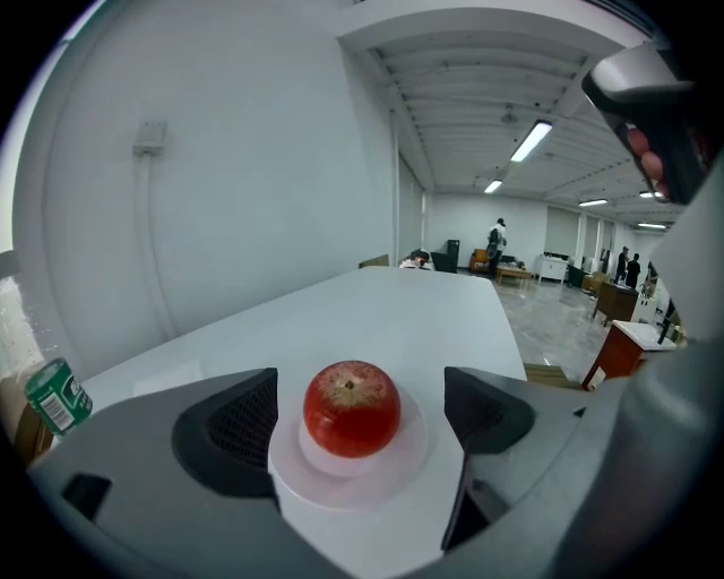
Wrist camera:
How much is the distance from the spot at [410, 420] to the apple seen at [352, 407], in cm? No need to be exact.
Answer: 8 cm
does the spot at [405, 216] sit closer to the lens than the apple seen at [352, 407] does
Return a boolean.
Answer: false
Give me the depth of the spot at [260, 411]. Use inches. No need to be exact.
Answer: 3 in
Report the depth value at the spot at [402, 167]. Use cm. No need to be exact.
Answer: 255 cm
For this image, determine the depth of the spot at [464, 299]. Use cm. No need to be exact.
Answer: 45 cm
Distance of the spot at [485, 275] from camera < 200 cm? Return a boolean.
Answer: false
